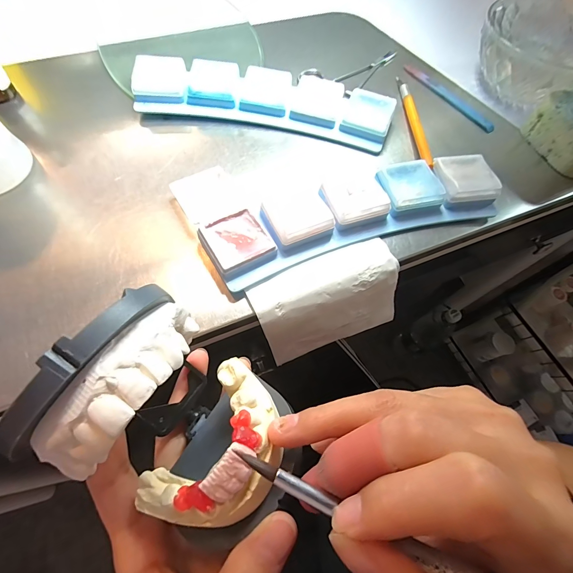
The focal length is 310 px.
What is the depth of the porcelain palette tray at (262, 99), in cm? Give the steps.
Edges: (130, 79), (391, 124)
Real span ≈ 23.5 cm
Span in the image = √((391 − 130)² + (124 − 79)²) = 265 px
Depth = focal length × real span / span in the image = 310 × 23.5 / 265 = 27.5 cm
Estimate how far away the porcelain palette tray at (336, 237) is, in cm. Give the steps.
Edges: (206, 268), (493, 174)
Real span ≈ 22.1 cm
Span in the image = √((493 − 206)² + (268 − 174)²) = 302 px
Depth = focal length × real span / span in the image = 310 × 22.1 / 302 = 22.7 cm
